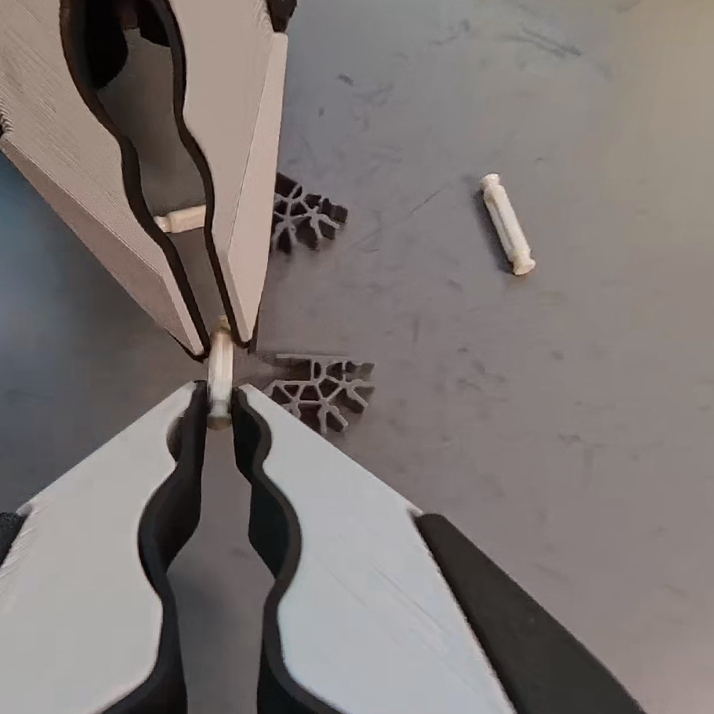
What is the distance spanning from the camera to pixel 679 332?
214 mm

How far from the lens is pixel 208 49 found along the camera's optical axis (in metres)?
0.136

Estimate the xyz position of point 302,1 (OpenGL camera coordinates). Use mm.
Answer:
(-23, 122, -248)

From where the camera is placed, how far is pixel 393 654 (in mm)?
72

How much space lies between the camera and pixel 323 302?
0.198 metres

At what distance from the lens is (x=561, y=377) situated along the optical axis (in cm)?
20.1

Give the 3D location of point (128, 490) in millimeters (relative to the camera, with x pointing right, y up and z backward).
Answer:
(-37, -22, -94)

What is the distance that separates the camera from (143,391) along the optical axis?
6.93 inches

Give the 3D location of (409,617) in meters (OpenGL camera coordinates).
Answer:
(0.006, -0.033, -0.078)

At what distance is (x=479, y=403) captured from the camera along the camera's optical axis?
19.3cm

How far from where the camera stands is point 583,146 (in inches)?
9.40

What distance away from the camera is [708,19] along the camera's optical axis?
0.887ft
